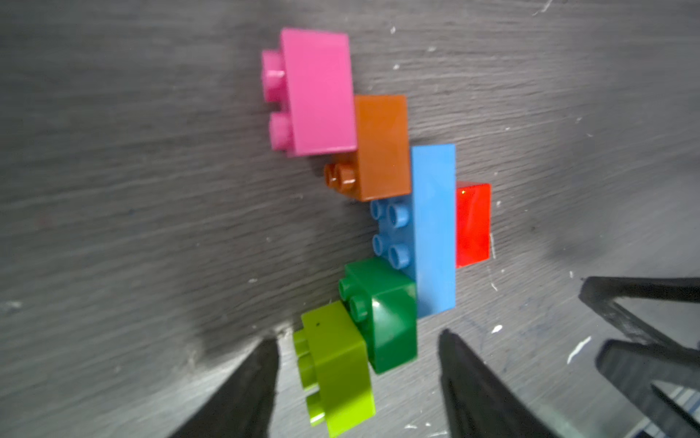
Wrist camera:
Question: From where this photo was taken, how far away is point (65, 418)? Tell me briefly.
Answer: Close to 3.3 inches.

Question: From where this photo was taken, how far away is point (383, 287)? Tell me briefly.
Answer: Close to 3.4 inches.

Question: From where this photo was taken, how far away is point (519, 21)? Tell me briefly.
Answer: Close to 5.2 inches.

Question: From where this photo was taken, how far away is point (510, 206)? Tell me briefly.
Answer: Close to 6.0 inches.

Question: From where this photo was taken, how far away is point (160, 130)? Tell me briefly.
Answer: Close to 3.2 inches.

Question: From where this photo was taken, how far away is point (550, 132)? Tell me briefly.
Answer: Close to 6.1 inches.

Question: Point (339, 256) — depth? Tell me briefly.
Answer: 4.4 inches or so.

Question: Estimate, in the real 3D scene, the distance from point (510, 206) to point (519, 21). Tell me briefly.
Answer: 3.8 inches or so.

